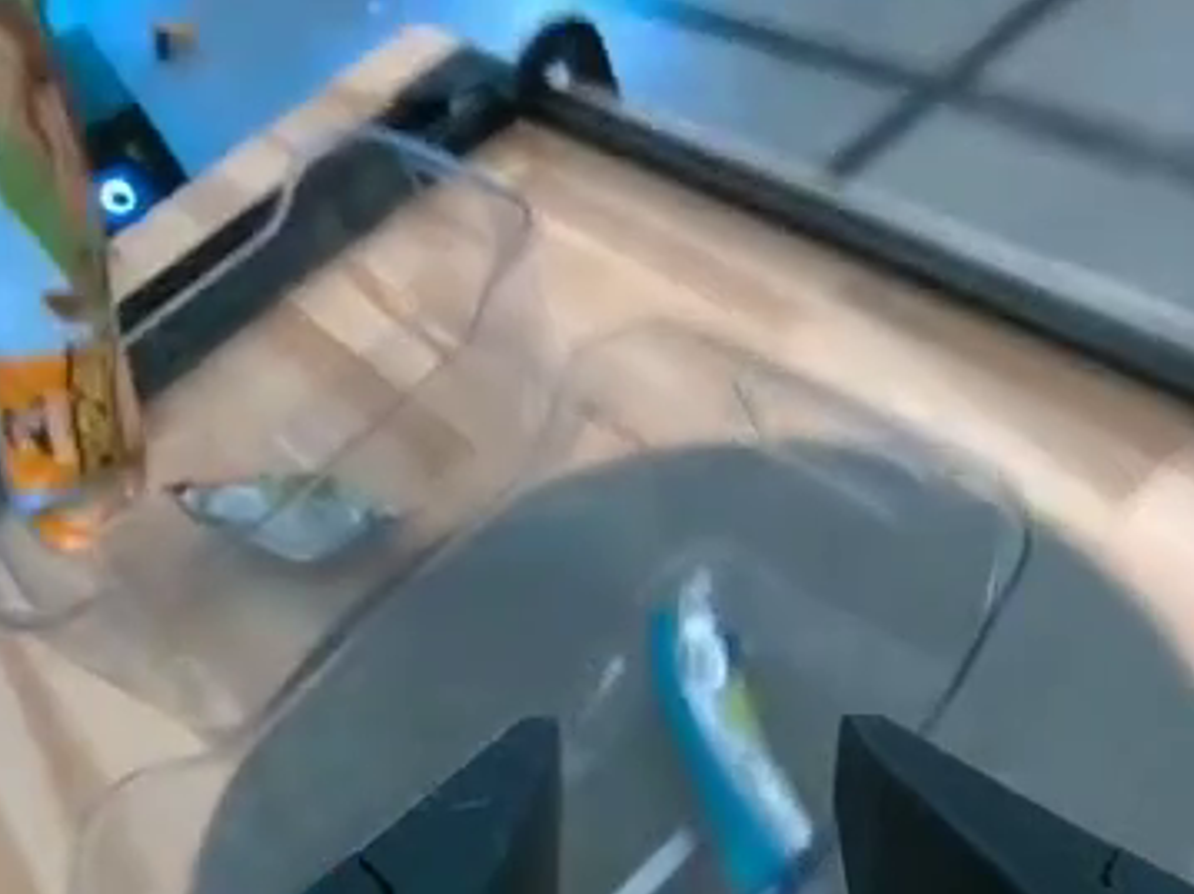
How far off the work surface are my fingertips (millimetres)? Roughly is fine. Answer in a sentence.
The fingertips are 247 mm off the work surface.
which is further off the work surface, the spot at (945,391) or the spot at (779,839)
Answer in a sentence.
The one that's higher is the spot at (779,839).
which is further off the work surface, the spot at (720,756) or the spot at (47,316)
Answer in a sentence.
The one that's higher is the spot at (47,316).
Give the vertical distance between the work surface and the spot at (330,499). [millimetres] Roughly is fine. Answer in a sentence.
Measured up from the work surface, the spot at (330,499) is at 25 mm.
